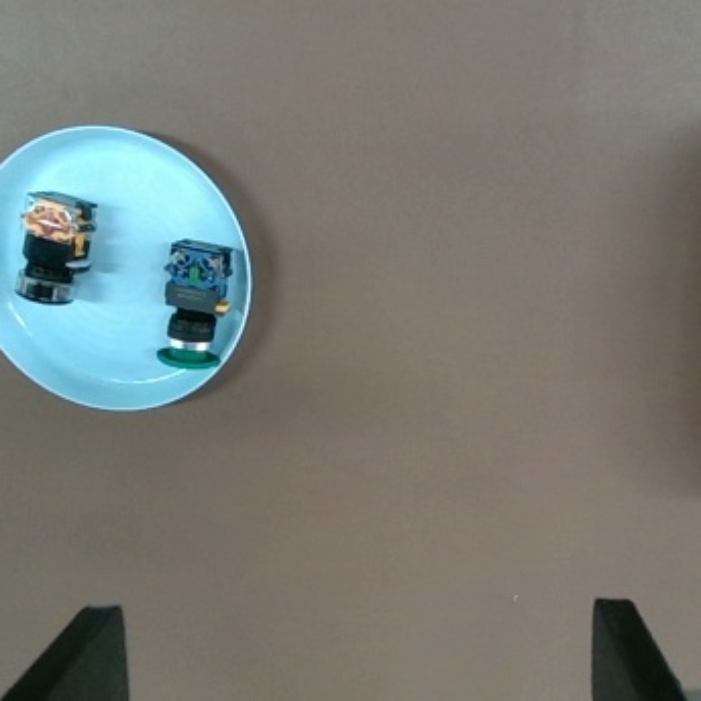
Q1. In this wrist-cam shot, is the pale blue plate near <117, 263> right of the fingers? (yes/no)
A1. No

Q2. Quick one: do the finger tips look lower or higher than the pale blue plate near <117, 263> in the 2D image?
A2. The finger tips are lower in the 2D image.

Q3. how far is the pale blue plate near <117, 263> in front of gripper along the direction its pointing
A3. Something like 36.1 centimetres.

